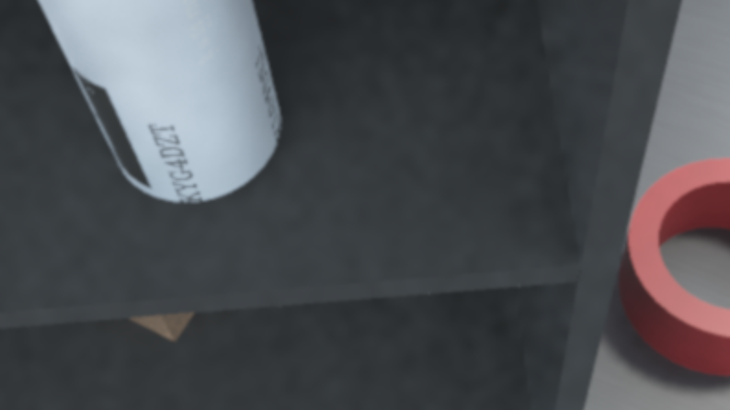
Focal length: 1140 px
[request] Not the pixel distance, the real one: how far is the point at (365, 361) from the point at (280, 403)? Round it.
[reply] about 5 centimetres
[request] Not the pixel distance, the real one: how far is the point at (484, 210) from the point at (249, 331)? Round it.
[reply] about 28 centimetres
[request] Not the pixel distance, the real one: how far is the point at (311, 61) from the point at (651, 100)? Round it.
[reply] about 16 centimetres
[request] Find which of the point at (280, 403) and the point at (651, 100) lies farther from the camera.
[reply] the point at (280, 403)
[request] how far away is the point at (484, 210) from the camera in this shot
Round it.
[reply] about 39 centimetres
